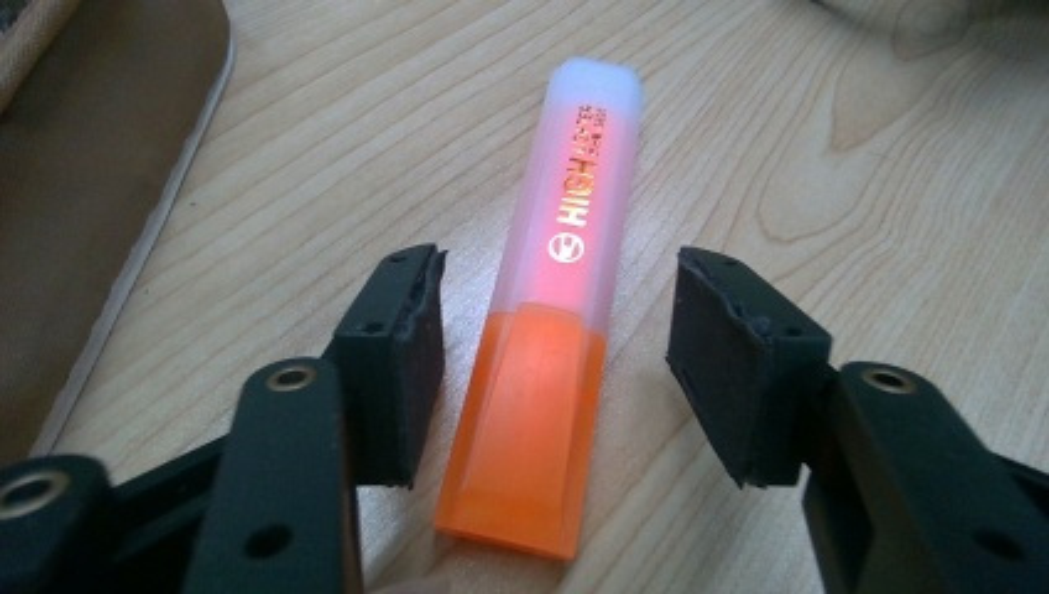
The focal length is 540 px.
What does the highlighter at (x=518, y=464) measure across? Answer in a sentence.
Width-wise, the highlighter at (x=518, y=464) comes in at 2.3cm.
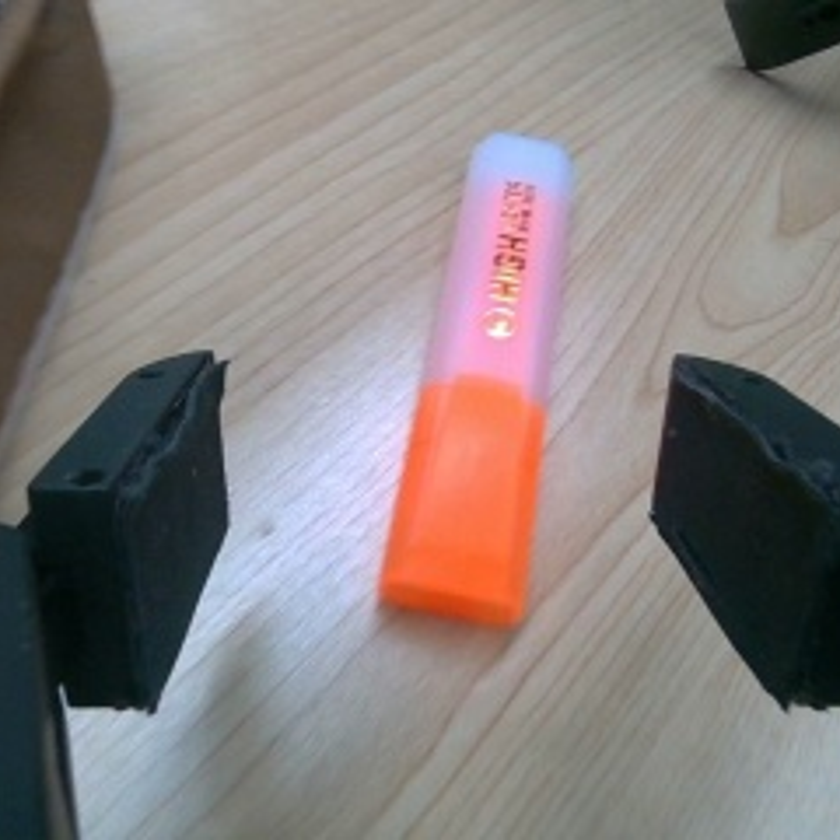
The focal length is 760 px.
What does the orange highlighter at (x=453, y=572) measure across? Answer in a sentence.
Width-wise, the orange highlighter at (x=453, y=572) comes in at 2.3cm.
